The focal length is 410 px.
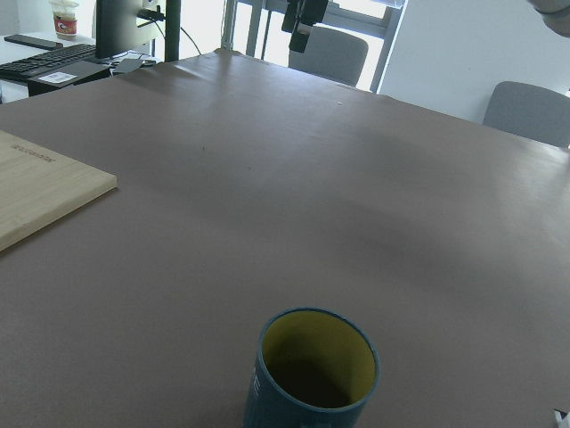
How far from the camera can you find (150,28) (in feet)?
3.93

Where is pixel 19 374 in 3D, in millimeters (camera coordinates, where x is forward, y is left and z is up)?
(318, 205, -121)

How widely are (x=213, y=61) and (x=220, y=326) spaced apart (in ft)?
3.50

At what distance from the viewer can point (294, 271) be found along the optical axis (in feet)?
1.62

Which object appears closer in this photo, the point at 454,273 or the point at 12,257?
the point at 12,257

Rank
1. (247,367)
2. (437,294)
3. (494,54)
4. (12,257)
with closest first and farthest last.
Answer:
(247,367)
(12,257)
(437,294)
(494,54)

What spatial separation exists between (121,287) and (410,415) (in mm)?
296

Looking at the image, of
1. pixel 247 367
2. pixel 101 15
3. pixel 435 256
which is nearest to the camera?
pixel 247 367

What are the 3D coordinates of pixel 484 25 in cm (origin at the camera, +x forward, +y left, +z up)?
(215.7, -104.2, 99.8)

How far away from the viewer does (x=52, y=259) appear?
0.43 metres

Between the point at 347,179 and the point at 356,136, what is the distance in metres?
0.24

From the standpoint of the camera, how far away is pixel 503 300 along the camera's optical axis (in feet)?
1.74

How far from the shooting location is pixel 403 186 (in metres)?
0.77

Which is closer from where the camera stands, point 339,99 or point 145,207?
point 145,207

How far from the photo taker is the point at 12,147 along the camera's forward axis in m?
0.57

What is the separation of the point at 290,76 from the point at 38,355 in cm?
115.9

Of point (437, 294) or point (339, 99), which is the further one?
point (339, 99)

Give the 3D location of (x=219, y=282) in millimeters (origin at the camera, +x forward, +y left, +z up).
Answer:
(451, 72, -72)

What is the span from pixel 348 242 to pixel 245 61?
986mm

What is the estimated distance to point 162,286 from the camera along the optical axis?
0.43 m

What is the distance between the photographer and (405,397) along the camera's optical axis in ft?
1.22

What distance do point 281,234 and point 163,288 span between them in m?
0.18

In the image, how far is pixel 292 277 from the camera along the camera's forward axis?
483mm
